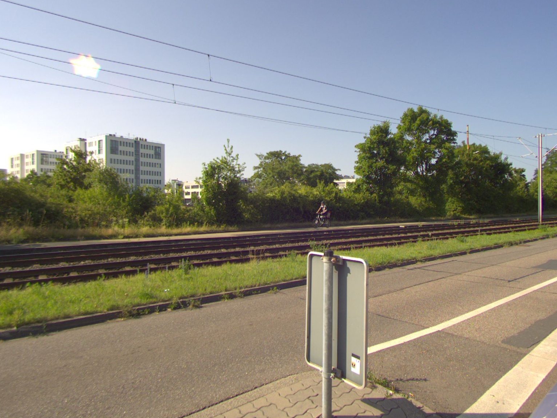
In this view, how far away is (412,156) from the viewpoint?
120 ft

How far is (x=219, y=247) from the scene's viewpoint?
14.3 meters

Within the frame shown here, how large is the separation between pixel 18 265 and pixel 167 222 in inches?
488

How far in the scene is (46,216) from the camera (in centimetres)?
1944

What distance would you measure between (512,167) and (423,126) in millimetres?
18861

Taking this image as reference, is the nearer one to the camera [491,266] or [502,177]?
[491,266]

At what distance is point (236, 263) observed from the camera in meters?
10.6

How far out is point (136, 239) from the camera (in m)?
18.3

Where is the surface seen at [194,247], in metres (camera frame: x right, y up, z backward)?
(-3.48, -1.53, -15.16)

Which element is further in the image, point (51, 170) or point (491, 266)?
point (51, 170)

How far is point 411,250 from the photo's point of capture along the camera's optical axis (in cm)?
1151

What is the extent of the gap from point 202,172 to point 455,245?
53.8 ft

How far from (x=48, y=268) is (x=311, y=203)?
70.2 ft

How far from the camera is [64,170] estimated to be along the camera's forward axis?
35481 millimetres

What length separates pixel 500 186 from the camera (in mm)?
47625

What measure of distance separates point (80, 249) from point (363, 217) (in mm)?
24149

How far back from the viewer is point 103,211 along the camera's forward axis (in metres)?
21.9

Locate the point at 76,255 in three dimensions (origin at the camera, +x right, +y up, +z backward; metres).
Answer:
(-7.07, -1.57, -12.76)

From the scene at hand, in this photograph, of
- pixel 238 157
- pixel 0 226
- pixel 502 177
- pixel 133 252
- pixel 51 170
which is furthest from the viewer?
pixel 502 177

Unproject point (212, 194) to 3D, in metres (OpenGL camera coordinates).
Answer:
(-4.44, 0.94, -24.24)

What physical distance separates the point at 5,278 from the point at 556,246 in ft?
56.5

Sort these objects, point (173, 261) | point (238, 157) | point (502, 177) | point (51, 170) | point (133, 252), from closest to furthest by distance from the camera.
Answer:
point (173, 261) → point (133, 252) → point (238, 157) → point (51, 170) → point (502, 177)

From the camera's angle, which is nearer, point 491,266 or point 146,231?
point 491,266
